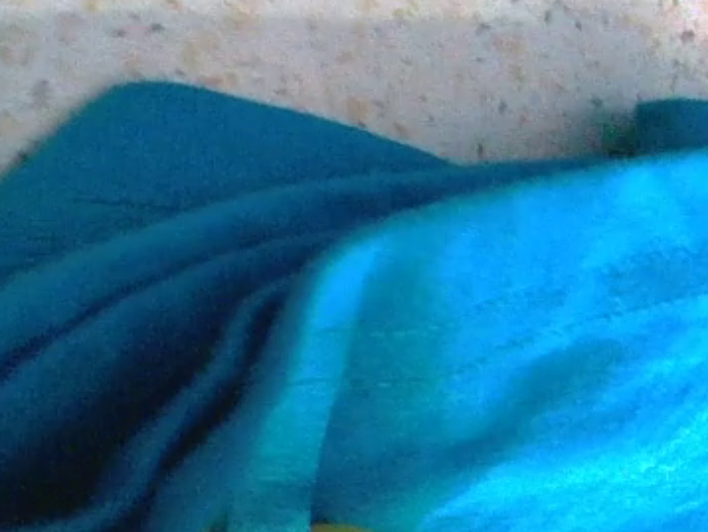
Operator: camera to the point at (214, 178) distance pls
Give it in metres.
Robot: 0.089 metres
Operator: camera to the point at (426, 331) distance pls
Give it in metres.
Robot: 0.094 metres
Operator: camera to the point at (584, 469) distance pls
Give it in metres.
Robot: 0.114 metres
